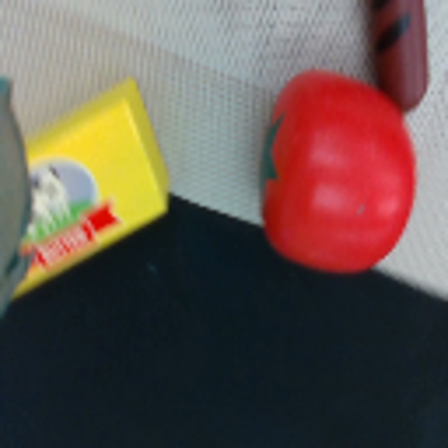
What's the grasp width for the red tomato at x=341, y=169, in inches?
I'd say 2.0 inches.
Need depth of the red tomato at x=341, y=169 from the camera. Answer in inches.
About 5.7 inches.
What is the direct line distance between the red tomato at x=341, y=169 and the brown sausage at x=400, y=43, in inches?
I'd say 1.7 inches.
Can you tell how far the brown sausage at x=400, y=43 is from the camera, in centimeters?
Around 15.6 centimeters.
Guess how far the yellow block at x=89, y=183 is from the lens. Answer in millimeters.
I'd estimate 166 millimeters.
